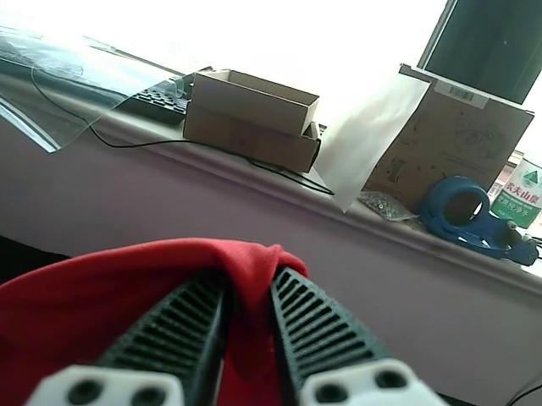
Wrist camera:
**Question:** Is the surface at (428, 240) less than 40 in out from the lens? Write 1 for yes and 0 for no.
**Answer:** 1

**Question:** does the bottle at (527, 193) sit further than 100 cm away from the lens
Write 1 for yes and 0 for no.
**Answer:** 0

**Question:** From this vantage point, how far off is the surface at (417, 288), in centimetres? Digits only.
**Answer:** 59.0

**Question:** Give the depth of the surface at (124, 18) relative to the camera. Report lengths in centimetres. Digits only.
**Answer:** 88.6

